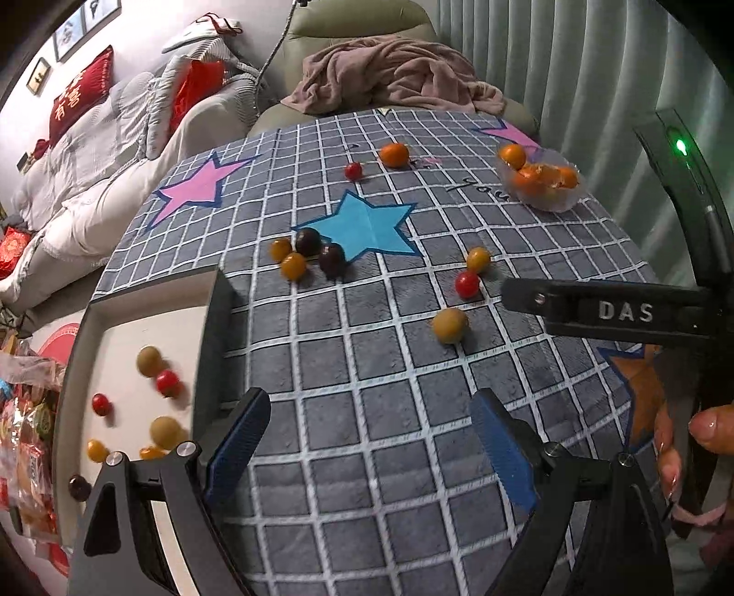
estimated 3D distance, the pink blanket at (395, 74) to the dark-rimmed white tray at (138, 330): 96 cm.
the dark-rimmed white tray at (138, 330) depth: 22 cm.
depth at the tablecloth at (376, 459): 16 cm.
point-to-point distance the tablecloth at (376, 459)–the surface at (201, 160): 60 cm.
